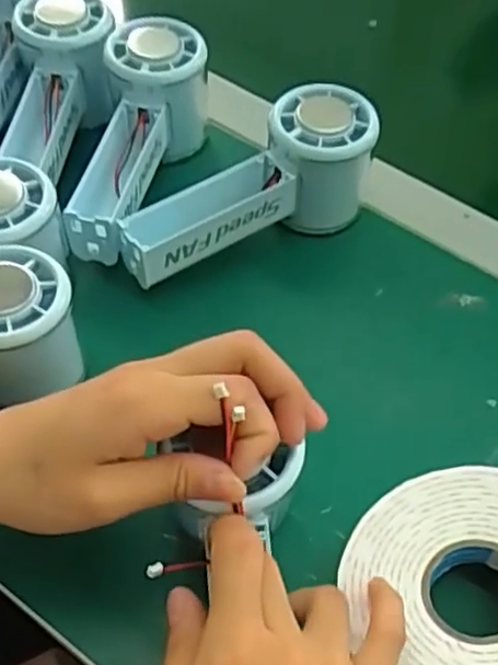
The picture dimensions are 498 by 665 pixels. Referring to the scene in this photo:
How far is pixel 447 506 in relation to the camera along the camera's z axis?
298 mm

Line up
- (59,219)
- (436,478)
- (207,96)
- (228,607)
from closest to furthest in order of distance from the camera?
(228,607) < (436,478) < (59,219) < (207,96)

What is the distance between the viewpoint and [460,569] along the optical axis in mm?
305

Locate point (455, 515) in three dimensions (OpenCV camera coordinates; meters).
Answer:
(0.087, 0.078, 0.295)

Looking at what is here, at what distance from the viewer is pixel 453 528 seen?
11.48 inches

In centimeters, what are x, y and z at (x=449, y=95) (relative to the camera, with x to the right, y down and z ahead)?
(26.5, -30.1, 102.4)

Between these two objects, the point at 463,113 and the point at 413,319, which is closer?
the point at 413,319

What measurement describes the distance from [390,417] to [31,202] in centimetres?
21.9

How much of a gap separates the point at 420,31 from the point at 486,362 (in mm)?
657

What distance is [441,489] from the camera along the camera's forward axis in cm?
30.4

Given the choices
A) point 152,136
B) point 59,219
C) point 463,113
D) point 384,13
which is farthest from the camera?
point 463,113

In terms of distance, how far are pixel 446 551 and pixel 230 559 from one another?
104 millimetres

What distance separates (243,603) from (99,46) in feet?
1.127

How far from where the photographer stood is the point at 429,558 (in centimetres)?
28.8

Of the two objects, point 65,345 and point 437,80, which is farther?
point 437,80

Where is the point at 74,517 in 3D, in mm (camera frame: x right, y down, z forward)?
(-61, 66, 248)

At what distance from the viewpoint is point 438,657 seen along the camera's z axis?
26.0 centimetres

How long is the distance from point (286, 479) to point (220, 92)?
34.1cm

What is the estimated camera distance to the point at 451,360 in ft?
1.326

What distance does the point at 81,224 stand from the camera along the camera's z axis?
38.7 cm

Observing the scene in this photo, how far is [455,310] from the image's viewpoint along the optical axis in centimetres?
40.7

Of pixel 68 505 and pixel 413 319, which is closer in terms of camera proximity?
pixel 68 505

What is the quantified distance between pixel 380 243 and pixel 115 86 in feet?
0.577
